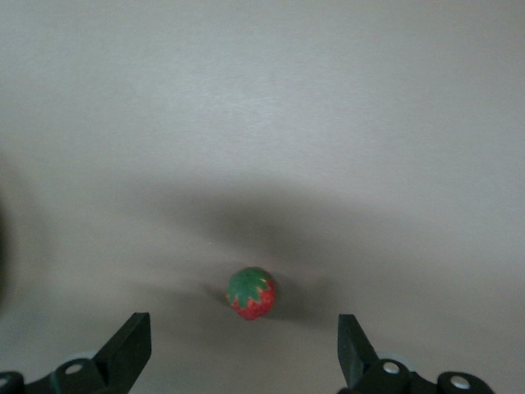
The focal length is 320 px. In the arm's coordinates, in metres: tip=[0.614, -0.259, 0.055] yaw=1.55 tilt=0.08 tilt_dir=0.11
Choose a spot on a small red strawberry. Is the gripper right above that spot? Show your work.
Small red strawberry: at (250, 295)
Spot straight below the gripper: (248, 285)
Error right in the image ≈ 0.002 m
Error up in the image ≈ -0.006 m
Image right, in the arm's axes = (cos(yaw), sin(yaw)) = (cos(1.55), sin(1.55)) = (0.021, 1.000)
Image up, in the arm's axes = (-sin(yaw), cos(yaw)) = (-1.000, 0.021)
Move = error right * image right + error up * image up = 0.002 * (0.021, 1.000) + (-0.006) * (-1.000, 0.021) = (0.006, 0.002) m
Goal = tip + move = (0.614, -0.259) + (0.006, 0.002) = (0.620, -0.257) m
Distance to move = sqrt(0.006^2 + 0.002^2) = 0.006 m
Lined up (within 0.02 m)? 0.006 < 0.02, so yes
